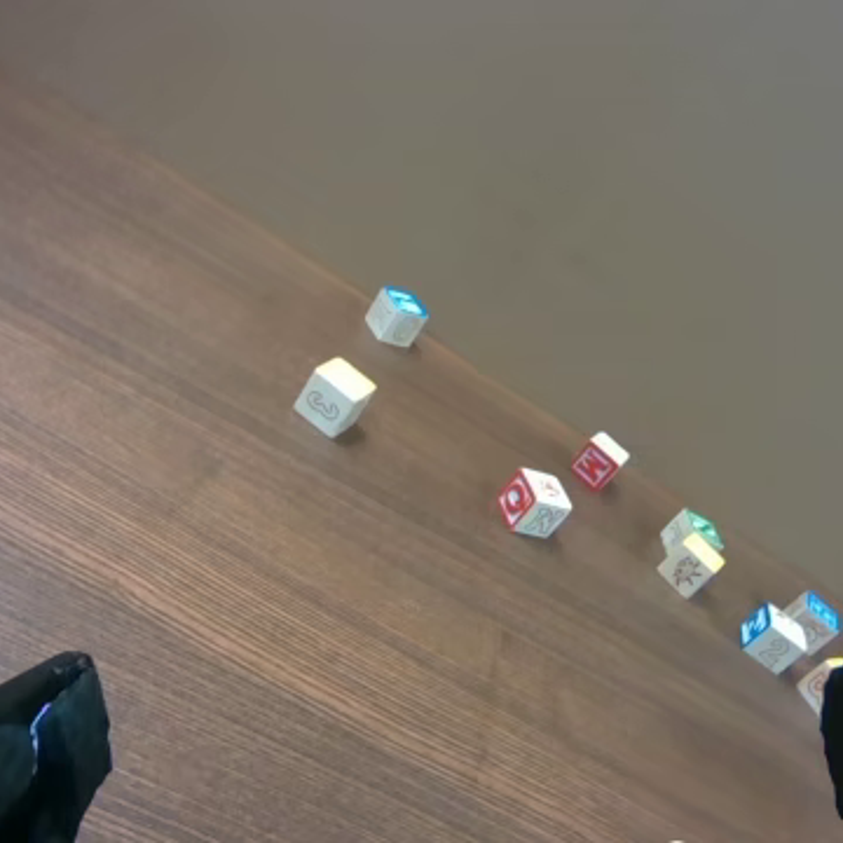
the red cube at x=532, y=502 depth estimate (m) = 0.460
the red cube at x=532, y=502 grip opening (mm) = 43
